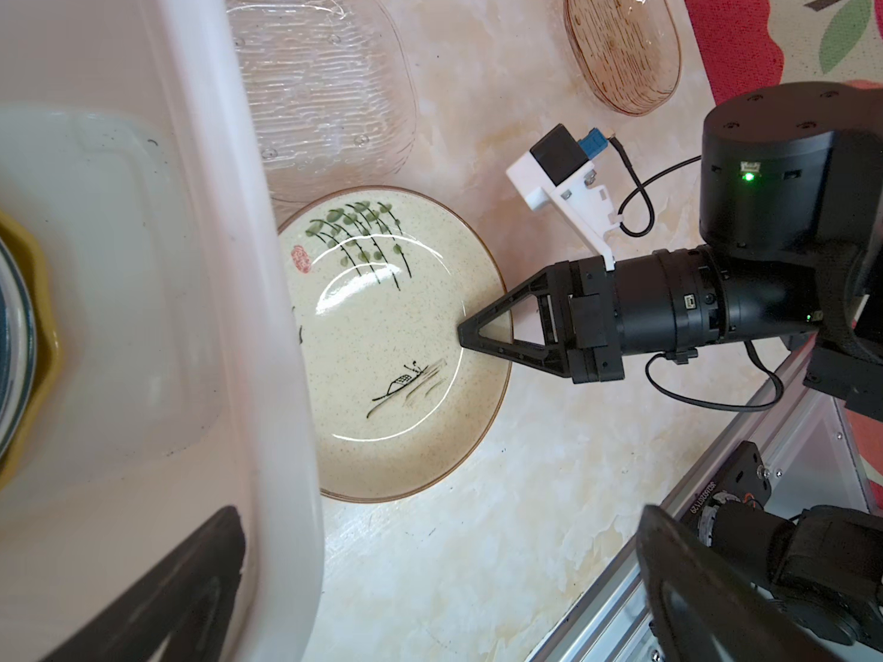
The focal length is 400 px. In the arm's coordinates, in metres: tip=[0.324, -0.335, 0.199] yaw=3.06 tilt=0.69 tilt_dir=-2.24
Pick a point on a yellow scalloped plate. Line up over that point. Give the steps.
Yellow scalloped plate: at (45, 316)
Where the gripper would land: (318, 406)
Gap right in the image ≈ -0.127 m
Gap up in the image ≈ 0.051 m
Image right, in the arm's axes = (cos(yaw), sin(yaw)) = (cos(3.06), sin(3.06)) = (-0.997, 0.082)
Image up, in the arm's axes = (-sin(yaw), cos(yaw)) = (-0.082, -0.997)
Move = gap right × image right + gap up × image up = -0.127 × (-0.997, 0.082) + 0.051 × (-0.082, -0.997) = (0.122, -0.061) m
Target = tip + move = (0.324, -0.335) + (0.122, -0.061) = (0.446, -0.396) m
Distance to move = √(0.122² + (-0.061)²) = 0.136 m
Lined up to begin with (within 0.02 m)? 0.136 ≥ 0.02, so no
